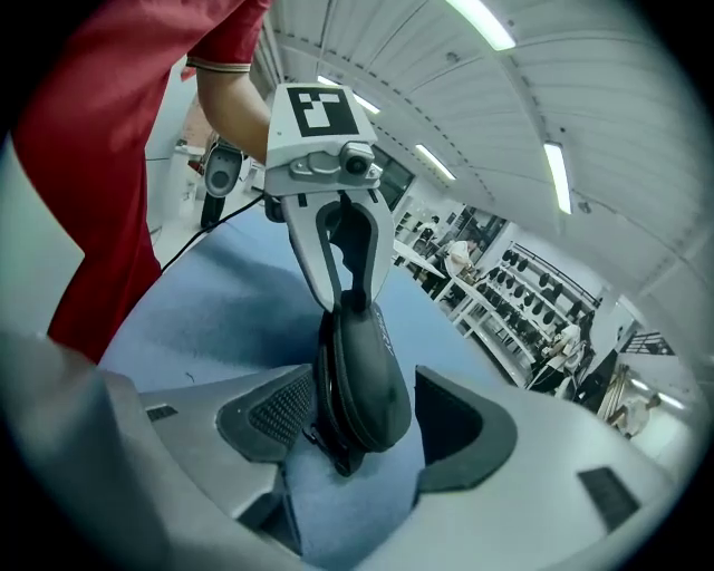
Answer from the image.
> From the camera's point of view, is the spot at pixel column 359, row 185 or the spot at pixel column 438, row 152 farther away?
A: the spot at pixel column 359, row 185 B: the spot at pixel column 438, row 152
B: the spot at pixel column 438, row 152
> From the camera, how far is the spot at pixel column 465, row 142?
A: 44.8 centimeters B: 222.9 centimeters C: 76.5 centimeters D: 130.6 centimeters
B: 222.9 centimeters
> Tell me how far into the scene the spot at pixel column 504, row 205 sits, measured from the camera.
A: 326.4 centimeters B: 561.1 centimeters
A: 326.4 centimeters
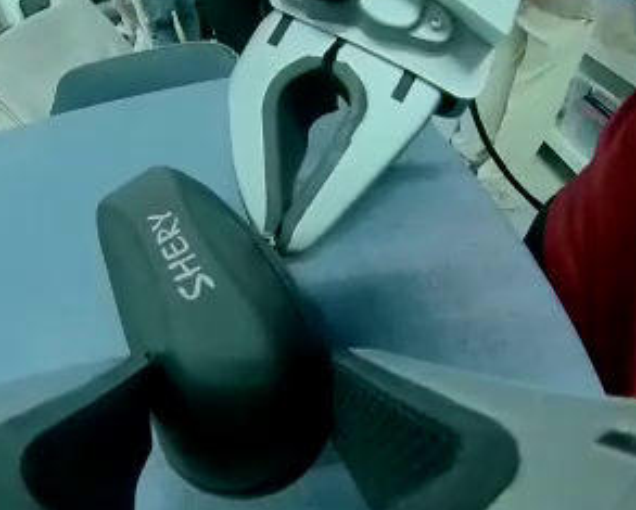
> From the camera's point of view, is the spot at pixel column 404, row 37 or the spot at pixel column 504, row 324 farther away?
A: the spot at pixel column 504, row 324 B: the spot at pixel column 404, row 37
A: the spot at pixel column 504, row 324
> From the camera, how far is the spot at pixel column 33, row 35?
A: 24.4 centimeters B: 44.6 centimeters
B: 44.6 centimeters
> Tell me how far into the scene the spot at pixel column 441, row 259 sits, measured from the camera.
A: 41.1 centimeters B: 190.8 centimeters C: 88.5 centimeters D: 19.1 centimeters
D: 19.1 centimeters
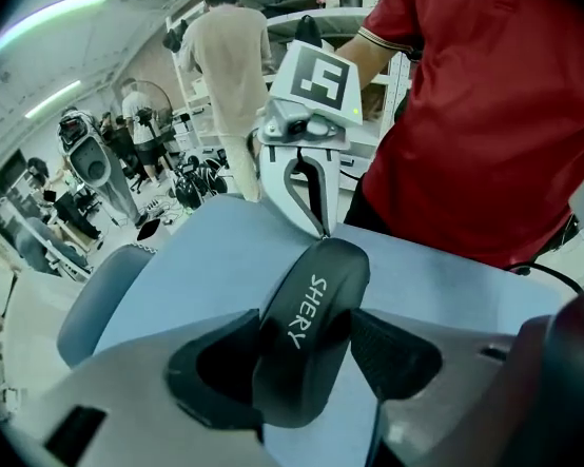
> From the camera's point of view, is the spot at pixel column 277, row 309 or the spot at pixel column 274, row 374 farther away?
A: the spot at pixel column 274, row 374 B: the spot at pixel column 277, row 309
B: the spot at pixel column 277, row 309
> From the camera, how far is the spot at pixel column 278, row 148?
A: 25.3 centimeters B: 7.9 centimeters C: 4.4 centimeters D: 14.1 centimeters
D: 14.1 centimeters
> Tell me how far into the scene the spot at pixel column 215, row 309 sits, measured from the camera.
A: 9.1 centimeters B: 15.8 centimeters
B: 15.8 centimeters
